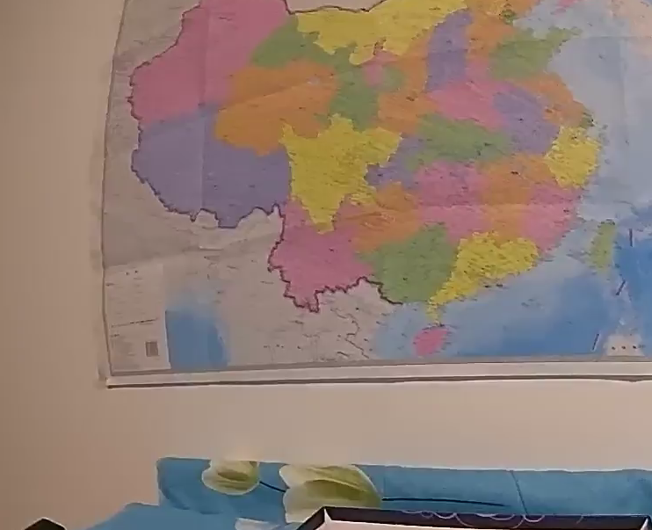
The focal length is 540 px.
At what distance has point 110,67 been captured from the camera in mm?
783

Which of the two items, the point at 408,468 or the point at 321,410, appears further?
the point at 321,410

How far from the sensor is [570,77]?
46.2 centimetres

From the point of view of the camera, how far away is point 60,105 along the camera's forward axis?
0.848 metres

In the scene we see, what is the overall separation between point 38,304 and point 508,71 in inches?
31.34

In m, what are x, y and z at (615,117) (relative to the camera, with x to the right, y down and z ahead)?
(0.254, -0.152, 0.441)

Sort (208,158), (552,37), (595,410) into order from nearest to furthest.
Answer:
(595,410) → (552,37) → (208,158)

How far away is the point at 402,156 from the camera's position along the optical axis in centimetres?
53.7

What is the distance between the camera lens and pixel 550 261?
1.522 feet

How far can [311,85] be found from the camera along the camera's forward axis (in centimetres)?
59.5

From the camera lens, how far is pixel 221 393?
2.099ft

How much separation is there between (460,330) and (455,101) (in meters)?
0.230

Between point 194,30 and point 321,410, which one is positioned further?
point 194,30

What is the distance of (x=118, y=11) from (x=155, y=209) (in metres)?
0.389

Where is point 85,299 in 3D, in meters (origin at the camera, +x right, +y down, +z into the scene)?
(-0.374, 0.029, 0.777)

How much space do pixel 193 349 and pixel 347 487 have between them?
26.4 cm

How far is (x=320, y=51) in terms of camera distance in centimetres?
59.3

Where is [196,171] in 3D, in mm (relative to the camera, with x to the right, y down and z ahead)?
(-168, -123, 672)

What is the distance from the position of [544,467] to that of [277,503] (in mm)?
298

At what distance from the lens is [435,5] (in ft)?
1.747

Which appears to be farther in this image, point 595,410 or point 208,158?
point 208,158

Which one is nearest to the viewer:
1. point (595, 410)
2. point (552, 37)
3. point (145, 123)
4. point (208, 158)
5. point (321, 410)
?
point (595, 410)

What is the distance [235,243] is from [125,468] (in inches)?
15.05
